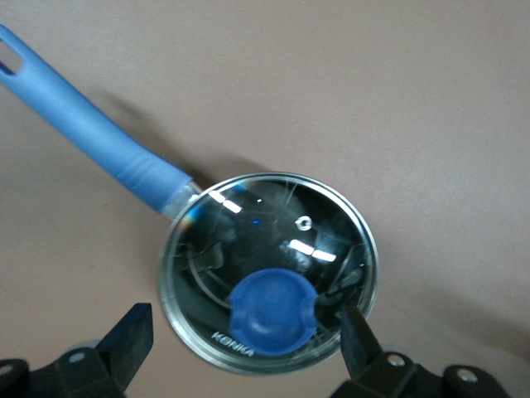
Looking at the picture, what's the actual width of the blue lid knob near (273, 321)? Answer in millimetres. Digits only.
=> 51
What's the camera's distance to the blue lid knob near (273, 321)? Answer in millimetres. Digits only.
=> 203
